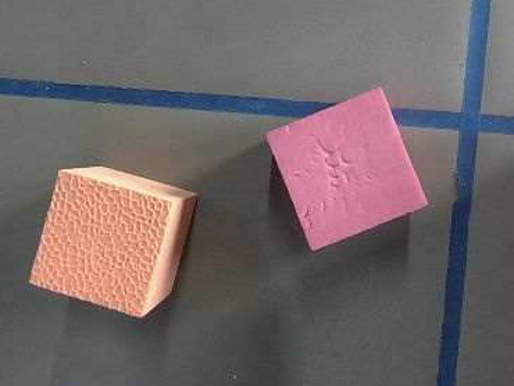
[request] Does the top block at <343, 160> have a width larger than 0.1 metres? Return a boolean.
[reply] false
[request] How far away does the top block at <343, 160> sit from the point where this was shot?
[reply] 12.1 inches
